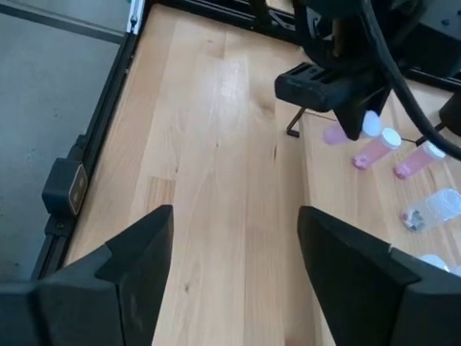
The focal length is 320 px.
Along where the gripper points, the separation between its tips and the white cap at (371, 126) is 22.5 centimeters.
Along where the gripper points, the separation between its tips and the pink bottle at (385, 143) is 27.7 centimeters.
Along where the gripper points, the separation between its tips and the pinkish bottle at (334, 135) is 27.1 centimeters.
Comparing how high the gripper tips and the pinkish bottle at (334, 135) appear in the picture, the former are lower.
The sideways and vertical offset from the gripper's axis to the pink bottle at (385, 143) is 21.4 centimeters to the right and 4.4 centimeters down.
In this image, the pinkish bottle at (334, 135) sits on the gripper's right.
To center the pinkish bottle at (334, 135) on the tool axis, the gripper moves 14.6 centimeters to the right and 3.3 centimeters down.
